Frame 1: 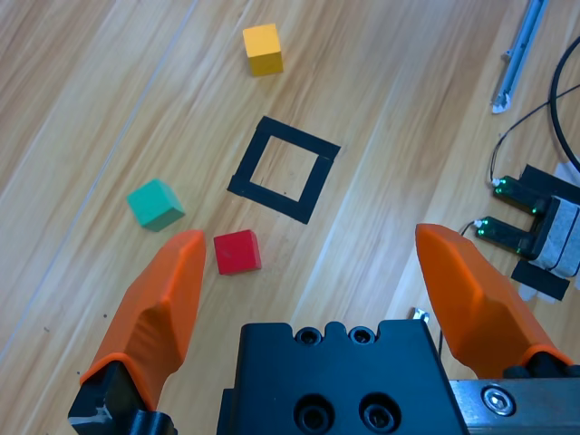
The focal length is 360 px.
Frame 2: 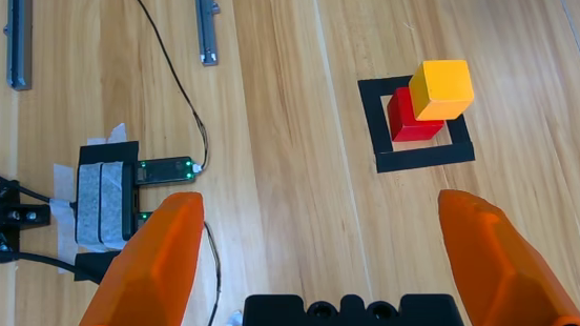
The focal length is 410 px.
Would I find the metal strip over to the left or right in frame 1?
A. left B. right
B

